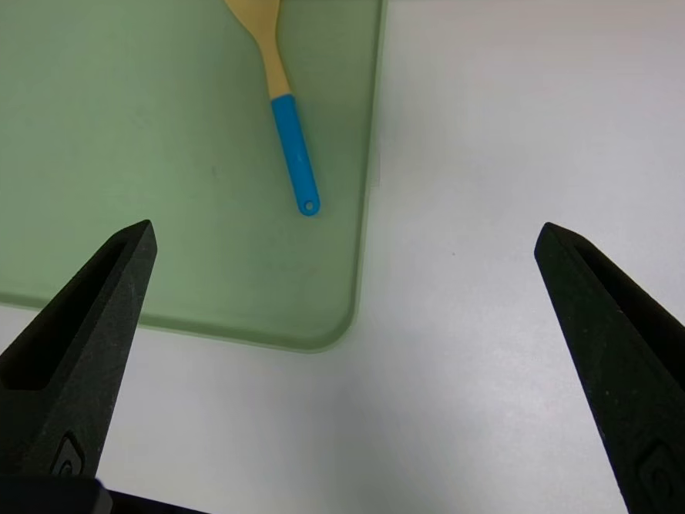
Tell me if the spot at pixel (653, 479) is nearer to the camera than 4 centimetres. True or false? false
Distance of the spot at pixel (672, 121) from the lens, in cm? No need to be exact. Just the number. 30
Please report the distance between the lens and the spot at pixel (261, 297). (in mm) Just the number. 344
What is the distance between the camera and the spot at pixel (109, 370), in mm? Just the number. 86
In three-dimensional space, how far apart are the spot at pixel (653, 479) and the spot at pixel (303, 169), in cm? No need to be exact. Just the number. 26
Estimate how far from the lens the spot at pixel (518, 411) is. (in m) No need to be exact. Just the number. 0.33
